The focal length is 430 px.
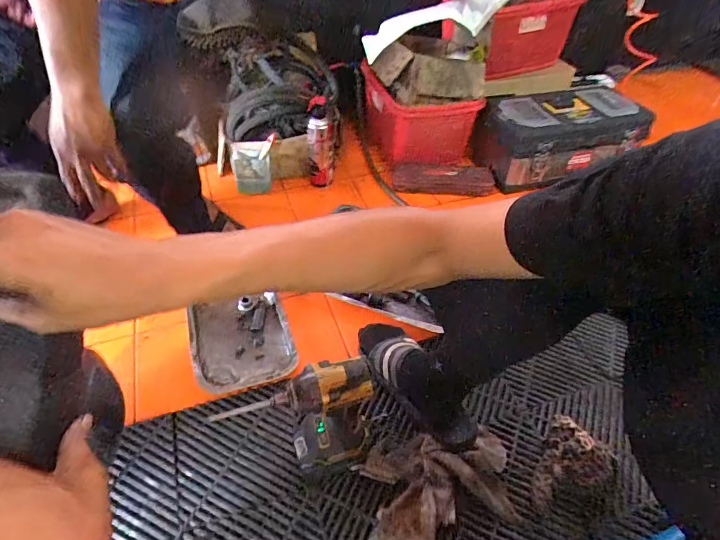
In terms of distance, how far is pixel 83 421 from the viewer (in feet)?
1.073

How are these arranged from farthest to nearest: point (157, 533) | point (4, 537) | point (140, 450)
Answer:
point (140, 450), point (157, 533), point (4, 537)

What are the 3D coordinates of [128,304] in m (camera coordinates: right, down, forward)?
(-0.154, 0.023, 0.286)

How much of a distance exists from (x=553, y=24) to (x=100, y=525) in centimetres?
159.9

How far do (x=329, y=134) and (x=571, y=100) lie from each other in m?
0.732

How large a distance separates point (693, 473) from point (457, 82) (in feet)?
3.218

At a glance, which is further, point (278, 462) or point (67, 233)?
point (278, 462)

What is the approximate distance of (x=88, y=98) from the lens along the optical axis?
61.5cm

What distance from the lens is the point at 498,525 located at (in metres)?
0.662

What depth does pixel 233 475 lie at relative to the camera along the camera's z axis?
701 mm

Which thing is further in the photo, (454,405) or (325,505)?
(454,405)

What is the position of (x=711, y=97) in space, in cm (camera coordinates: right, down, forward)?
(131.9, -64.6, 161.7)

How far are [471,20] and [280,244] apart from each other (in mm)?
1012

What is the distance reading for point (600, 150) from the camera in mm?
1240

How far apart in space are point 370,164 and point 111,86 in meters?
0.752

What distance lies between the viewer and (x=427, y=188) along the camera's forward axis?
1.229m

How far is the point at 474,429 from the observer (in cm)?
76.0

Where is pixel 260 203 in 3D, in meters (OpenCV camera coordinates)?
(-0.270, -0.181, 1.168)

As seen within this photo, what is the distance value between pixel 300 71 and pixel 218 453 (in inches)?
39.85

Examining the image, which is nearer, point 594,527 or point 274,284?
point 274,284

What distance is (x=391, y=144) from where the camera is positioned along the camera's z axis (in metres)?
1.257

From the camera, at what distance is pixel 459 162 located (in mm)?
1222

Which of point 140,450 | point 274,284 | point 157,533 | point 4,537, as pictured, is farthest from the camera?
point 140,450
